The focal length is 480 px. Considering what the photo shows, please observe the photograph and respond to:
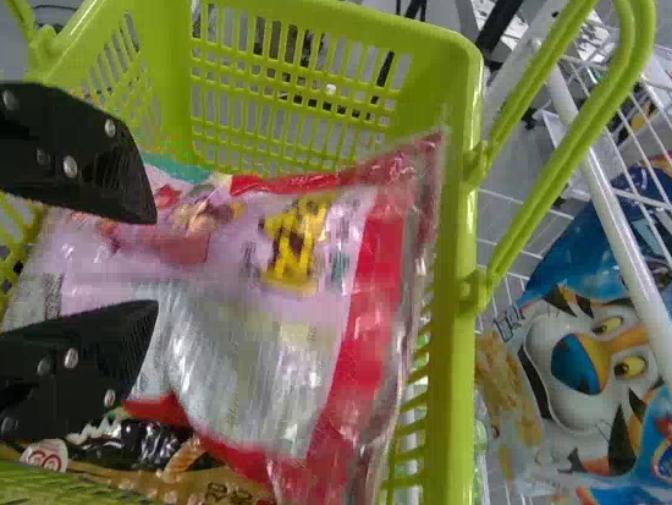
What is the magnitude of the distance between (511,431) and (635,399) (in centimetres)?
11.8

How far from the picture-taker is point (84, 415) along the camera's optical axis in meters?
0.133

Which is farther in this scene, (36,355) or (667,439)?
(667,439)

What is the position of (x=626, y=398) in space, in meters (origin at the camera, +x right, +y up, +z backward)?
(0.225, -0.113, -0.376)

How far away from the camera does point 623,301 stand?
40.4 cm

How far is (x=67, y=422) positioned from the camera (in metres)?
0.126

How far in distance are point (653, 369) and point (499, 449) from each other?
0.539 feet

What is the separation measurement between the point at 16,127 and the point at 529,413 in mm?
448

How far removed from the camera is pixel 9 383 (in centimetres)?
10.9

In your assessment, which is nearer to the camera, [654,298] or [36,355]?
[36,355]

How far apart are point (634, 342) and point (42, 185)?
0.418m

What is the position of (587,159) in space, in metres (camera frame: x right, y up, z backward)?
(0.152, 0.056, -0.295)

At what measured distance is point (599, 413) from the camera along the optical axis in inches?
15.27

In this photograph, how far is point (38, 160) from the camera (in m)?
0.114

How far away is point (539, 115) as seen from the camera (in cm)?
231.5

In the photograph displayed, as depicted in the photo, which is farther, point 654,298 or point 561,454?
point 561,454

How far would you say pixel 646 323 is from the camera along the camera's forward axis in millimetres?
230

